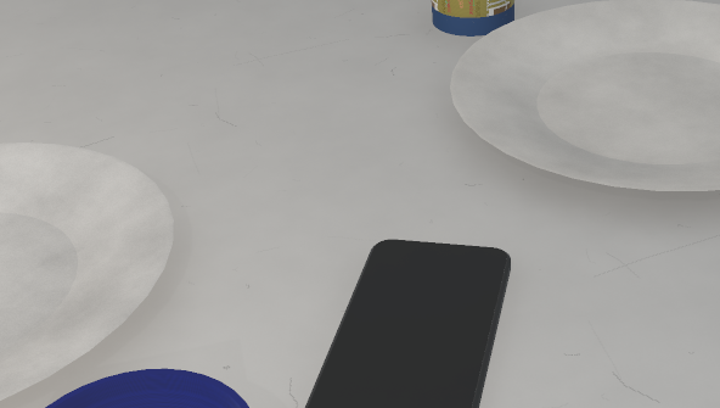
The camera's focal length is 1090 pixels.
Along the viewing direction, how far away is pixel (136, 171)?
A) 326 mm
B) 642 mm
B

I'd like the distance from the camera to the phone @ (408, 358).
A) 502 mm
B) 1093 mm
A

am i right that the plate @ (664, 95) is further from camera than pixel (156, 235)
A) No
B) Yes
B

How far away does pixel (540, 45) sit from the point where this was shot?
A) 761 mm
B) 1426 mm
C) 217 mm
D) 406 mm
A

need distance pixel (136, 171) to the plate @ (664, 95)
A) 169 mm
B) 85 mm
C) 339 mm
C

